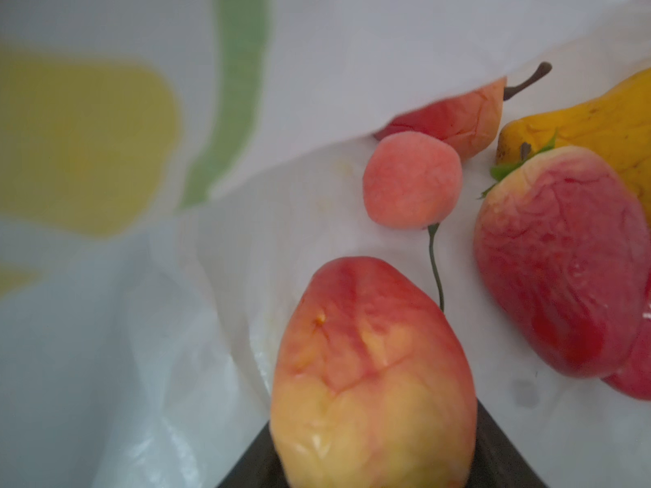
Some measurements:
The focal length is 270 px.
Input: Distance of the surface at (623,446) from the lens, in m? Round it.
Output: I'd estimate 0.10 m.
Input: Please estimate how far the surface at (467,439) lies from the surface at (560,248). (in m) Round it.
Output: I get 0.07 m.
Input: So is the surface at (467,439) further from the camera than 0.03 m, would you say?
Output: yes
